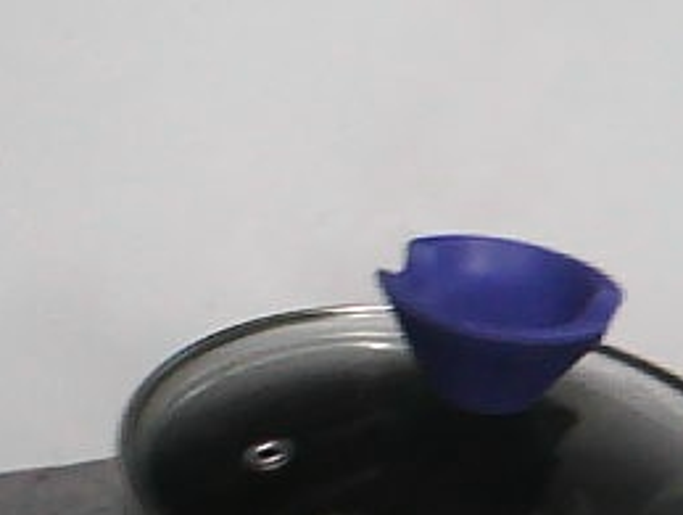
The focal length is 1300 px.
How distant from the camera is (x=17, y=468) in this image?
1.873ft

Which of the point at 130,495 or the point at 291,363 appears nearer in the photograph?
the point at 130,495

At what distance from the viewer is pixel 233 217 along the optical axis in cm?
56.1

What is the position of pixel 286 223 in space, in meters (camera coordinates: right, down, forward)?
(-0.024, -0.015, 0.572)

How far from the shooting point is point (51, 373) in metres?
0.559

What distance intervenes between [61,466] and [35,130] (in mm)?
150

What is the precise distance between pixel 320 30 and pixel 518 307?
0.257m

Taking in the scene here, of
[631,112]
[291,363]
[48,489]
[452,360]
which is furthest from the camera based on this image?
[631,112]

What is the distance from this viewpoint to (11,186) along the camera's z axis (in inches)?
20.48

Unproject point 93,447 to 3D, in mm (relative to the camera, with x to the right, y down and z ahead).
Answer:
(-107, 82, 580)

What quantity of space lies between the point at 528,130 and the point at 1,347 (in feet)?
0.821

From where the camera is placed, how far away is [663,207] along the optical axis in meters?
0.650

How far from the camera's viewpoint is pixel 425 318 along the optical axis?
280 mm

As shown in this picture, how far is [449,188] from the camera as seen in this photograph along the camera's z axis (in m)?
0.597

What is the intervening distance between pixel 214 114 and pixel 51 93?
65 mm

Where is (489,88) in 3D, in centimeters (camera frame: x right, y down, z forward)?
(6.7, -7.7, 58.4)

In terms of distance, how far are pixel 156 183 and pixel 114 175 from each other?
18 mm

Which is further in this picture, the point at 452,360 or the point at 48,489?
the point at 48,489

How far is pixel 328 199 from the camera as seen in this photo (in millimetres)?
575

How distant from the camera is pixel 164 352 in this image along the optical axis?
575mm

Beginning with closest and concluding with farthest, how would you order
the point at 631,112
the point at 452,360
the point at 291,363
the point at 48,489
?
the point at 452,360
the point at 291,363
the point at 48,489
the point at 631,112

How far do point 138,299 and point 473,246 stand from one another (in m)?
0.269
